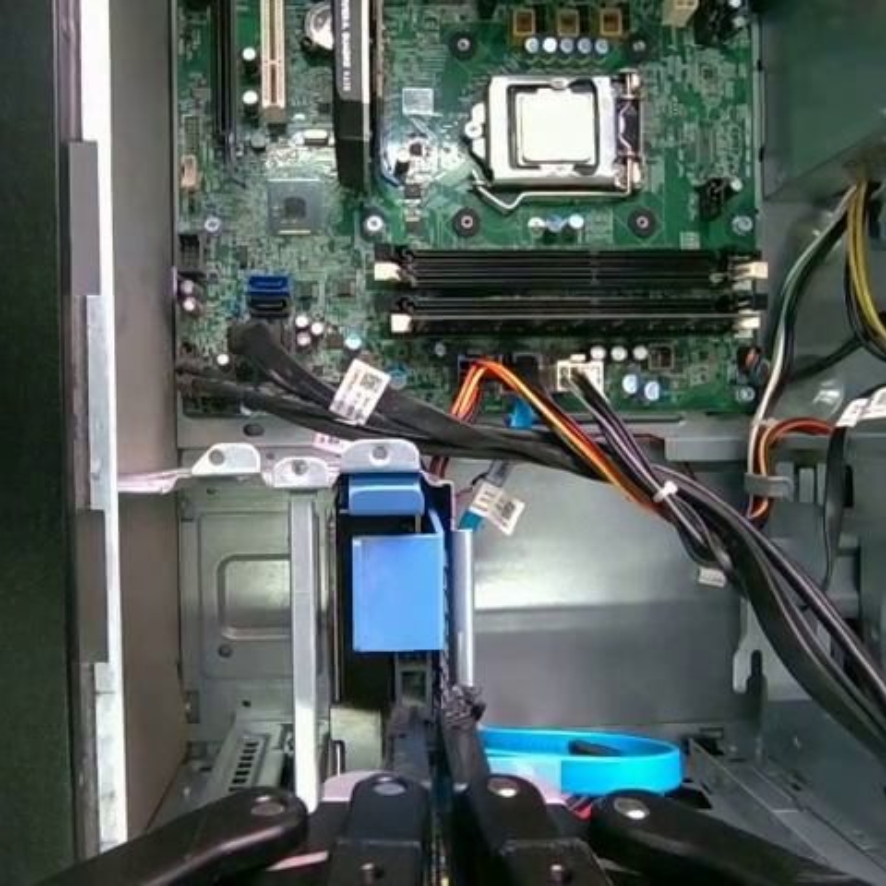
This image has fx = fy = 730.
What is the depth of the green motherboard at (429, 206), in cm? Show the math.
True size: about 24.3 cm
Edge pixels: (179, 206), (754, 206)
Size in pixels = 754 - 179 = 575 px
Depth = focal length * true size / size in pixels = 730 * 24.3 / 575 = 30.9 cm
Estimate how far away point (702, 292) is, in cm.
30.4
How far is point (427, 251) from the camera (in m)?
0.299
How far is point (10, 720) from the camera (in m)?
0.145
